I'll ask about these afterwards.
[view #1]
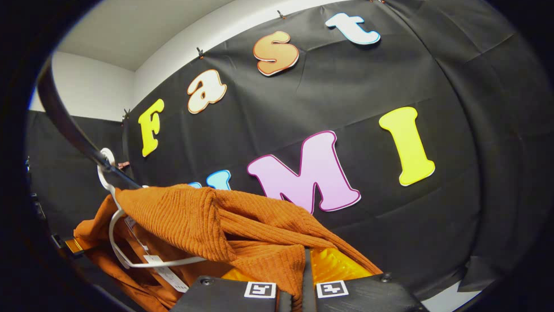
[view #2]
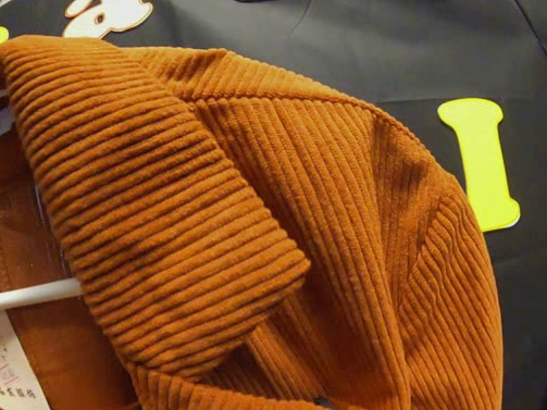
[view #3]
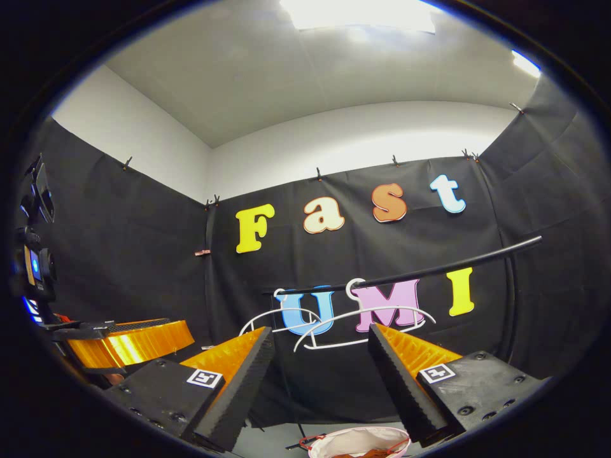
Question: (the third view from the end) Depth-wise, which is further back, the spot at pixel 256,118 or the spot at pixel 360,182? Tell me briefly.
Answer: The more distant is the spot at pixel 256,118.

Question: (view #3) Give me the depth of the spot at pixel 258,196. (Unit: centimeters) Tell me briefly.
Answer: Roughly 133.8 cm from the viewpoint.

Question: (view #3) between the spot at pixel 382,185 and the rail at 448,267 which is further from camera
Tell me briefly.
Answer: The spot at pixel 382,185 is farther.

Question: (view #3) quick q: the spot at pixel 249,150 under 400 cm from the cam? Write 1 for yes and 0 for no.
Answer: 1

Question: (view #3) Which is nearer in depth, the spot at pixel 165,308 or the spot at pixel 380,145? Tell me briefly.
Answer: The spot at pixel 165,308, by the look of it.

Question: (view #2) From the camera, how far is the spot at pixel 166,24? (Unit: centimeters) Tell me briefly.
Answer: The spot at pixel 166,24 sits about 64.8 cm away.

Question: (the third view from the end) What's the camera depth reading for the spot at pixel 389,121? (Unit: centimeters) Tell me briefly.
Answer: 52.7 cm or so.

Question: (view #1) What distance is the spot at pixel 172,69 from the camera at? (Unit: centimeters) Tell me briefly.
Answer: Roughly 135.2 cm.

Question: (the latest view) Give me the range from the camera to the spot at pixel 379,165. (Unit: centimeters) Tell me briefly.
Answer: The spot at pixel 379,165 sits about 121.7 cm away.

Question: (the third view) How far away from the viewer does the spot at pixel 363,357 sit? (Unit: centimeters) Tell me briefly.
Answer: About 79.1 cm.

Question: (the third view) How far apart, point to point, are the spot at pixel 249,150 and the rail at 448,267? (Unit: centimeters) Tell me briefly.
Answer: 227.7 cm

